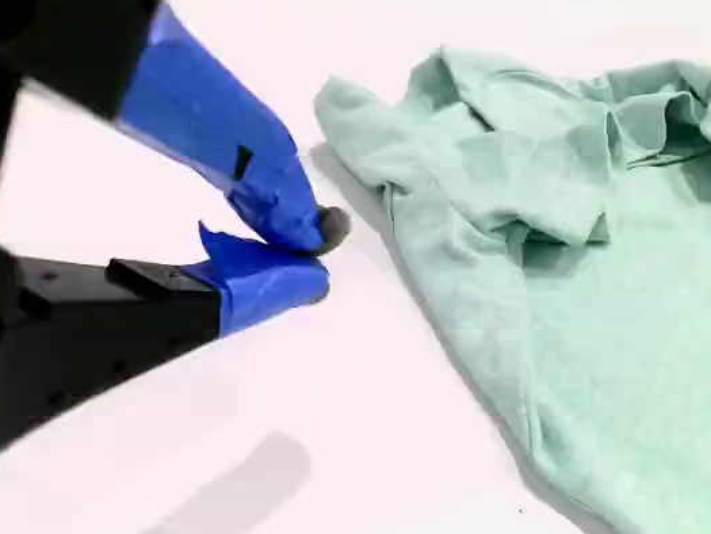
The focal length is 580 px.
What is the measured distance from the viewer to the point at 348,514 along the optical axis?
0.515 ft

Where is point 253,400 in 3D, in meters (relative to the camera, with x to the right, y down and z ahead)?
(-0.034, 0.049, 0.197)

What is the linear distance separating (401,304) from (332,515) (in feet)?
0.318

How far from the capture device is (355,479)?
166 millimetres

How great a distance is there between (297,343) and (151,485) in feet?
0.230

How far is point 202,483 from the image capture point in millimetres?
172

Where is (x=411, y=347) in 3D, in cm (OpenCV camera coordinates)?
(2.0, 3.2, 21.0)

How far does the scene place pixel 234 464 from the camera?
176 millimetres

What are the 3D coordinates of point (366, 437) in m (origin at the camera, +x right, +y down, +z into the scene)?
(0.003, 0.057, 0.178)

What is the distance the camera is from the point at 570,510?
0.150 meters

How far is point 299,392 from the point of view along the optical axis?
7.79 inches

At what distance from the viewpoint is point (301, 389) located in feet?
0.652

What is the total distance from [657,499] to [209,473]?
0.122 metres

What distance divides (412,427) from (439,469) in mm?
18

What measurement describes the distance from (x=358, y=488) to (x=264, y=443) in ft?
0.114

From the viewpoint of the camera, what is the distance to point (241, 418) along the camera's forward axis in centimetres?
19.1

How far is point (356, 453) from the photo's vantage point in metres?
0.173

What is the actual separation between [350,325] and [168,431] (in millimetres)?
74
